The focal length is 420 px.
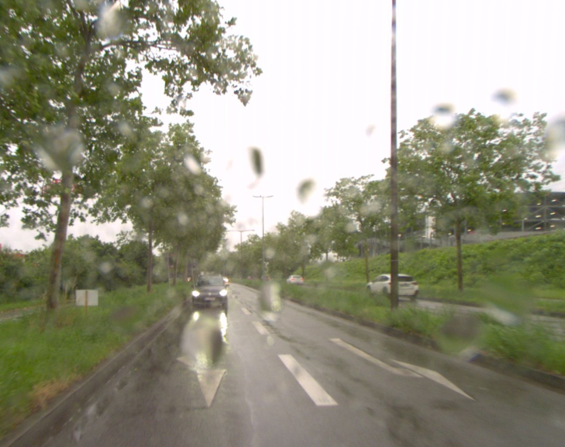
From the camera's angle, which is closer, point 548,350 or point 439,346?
point 548,350

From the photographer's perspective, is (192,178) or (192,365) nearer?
(192,365)

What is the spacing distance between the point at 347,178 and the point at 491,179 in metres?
20.0

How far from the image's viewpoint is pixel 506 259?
46.0m

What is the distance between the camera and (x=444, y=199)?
27.2 meters

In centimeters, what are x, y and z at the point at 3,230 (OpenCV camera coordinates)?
(-826, 16, 1143)

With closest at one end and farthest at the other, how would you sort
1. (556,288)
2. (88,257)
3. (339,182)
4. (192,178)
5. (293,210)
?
(192,178), (88,257), (556,288), (339,182), (293,210)

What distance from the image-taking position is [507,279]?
133 feet

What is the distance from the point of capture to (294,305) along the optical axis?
69.1 ft

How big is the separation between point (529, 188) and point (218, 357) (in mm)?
23640

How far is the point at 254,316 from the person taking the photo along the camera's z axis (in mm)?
16335

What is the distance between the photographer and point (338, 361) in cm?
791

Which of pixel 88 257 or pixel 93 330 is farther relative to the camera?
pixel 88 257

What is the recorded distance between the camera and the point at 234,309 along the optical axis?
19463 millimetres

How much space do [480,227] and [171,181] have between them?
18.9 metres

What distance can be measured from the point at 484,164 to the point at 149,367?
73.7ft

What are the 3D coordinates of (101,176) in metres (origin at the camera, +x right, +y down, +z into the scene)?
(-5.61, -1.46, 12.54)

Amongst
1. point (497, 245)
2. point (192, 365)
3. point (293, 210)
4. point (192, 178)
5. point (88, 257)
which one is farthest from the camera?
point (293, 210)

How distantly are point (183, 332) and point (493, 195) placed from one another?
17.6 metres

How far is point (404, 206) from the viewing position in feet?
84.7

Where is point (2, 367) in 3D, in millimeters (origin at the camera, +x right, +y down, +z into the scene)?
(-3783, 1916, 5000)

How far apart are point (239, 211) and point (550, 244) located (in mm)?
28568

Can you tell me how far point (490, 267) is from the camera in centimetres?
4683
